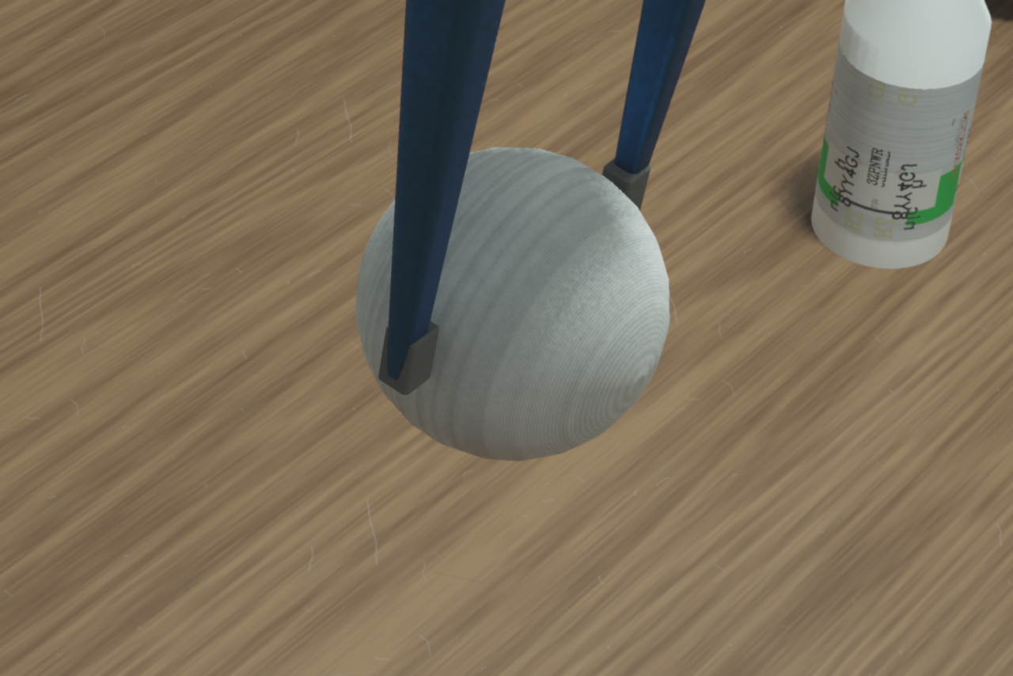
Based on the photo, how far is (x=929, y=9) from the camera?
93.8 cm

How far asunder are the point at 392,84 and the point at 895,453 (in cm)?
30.9

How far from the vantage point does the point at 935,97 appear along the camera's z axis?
37.64 inches

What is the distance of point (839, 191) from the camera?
39.41 inches

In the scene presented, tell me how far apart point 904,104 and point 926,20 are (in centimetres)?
3.7

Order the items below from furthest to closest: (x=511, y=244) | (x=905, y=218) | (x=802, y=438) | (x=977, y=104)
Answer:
(x=977, y=104), (x=905, y=218), (x=802, y=438), (x=511, y=244)

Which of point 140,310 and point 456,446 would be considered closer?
point 456,446

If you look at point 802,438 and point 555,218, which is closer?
point 555,218

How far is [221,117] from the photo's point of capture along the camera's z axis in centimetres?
107.5

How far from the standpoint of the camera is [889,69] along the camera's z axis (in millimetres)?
950

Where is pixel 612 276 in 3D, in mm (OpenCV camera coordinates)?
(21, -12, 486)

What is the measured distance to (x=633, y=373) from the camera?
0.496m

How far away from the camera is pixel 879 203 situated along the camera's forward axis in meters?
0.992

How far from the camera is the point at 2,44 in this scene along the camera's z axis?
3.645 ft

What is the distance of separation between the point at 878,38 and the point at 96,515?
35.5 cm

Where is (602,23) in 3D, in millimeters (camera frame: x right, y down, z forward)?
(46, -150, 1144)

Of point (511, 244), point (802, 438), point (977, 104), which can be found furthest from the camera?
point (977, 104)

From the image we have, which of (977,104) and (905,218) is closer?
(905,218)

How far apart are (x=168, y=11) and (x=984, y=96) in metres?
0.384

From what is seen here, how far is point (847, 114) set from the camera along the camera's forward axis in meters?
0.977

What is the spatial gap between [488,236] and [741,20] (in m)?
0.691

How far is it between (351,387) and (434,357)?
462mm

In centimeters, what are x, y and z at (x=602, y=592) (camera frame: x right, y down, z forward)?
(3.5, 9.2, 86.8)
